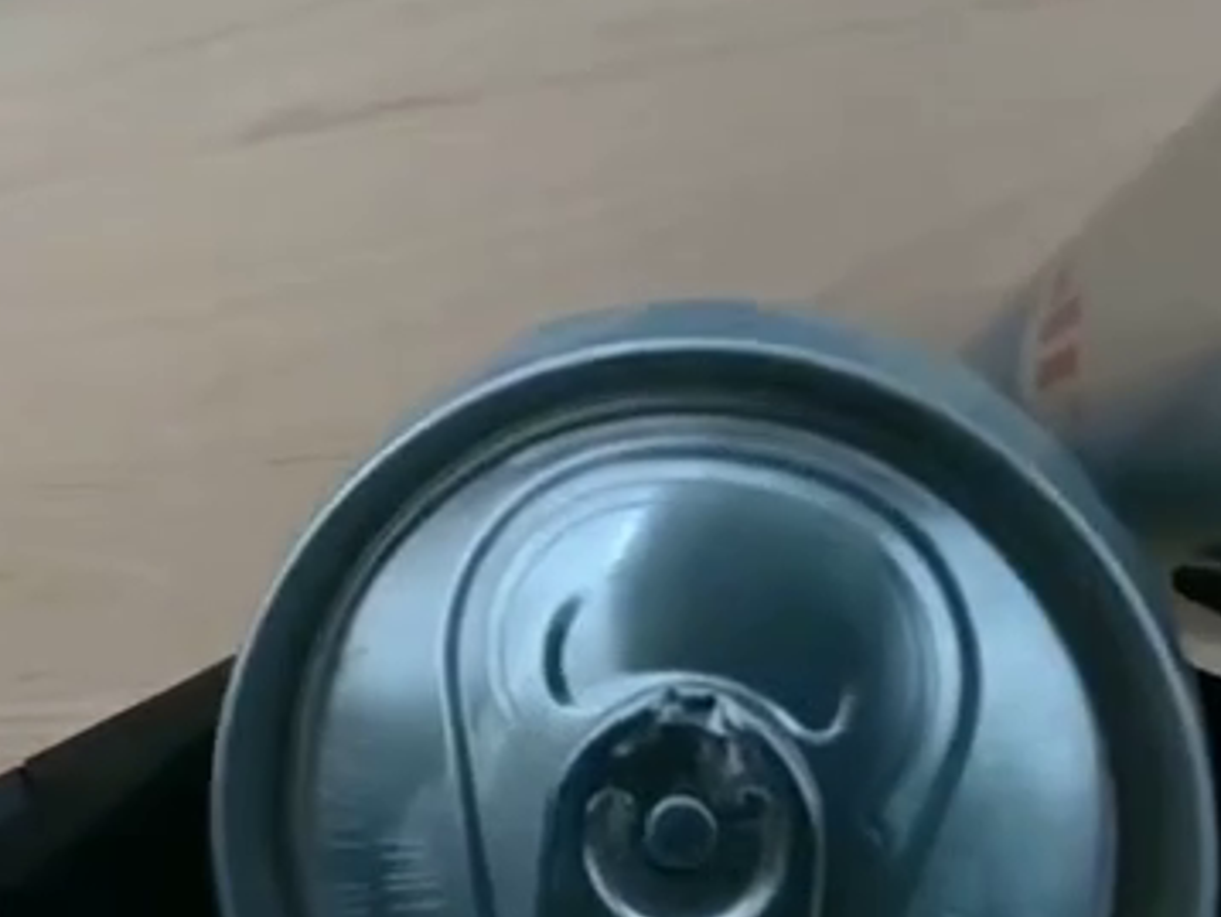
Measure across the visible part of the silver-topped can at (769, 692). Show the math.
Physical span ≈ 6.4 cm
Opposite edges: (233, 692), (1188, 692)
Span in pixels = 1188 - 233 = 955 px
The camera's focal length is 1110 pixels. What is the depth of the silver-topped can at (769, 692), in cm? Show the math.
Depth = focal length * physical span / span in pixels = 1110 * 6.4 / 955 = 7.4 cm
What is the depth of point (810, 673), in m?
0.075
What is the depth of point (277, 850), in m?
0.079
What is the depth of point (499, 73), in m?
0.193
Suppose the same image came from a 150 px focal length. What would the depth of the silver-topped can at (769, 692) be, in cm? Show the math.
Depth = focal length * physical span / span in pixels = 150 * 6.4 / 955 = 1.0 cm
